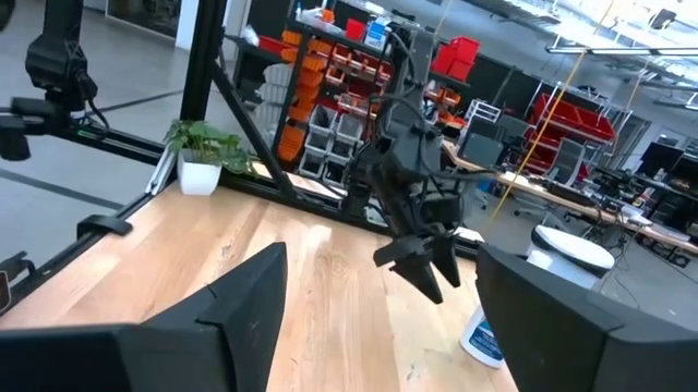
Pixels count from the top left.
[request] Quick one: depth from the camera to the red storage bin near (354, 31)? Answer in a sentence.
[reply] In camera coordinates, the red storage bin near (354, 31) has a depth of 2354 mm.
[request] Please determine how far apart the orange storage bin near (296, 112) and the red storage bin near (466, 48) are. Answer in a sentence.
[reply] Taking depth into account, the orange storage bin near (296, 112) and the red storage bin near (466, 48) are 1358 mm apart.
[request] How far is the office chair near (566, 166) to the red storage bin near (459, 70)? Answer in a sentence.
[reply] A string stretched from the office chair near (566, 166) to the red storage bin near (459, 70) would measure 2803 mm.
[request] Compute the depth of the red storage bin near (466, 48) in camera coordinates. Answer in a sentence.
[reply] The camera is separated from the red storage bin near (466, 48) by 2266 mm.
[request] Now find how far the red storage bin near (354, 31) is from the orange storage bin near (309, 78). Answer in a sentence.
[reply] The distance of the orange storage bin near (309, 78) from the red storage bin near (354, 31) is about 532 mm.
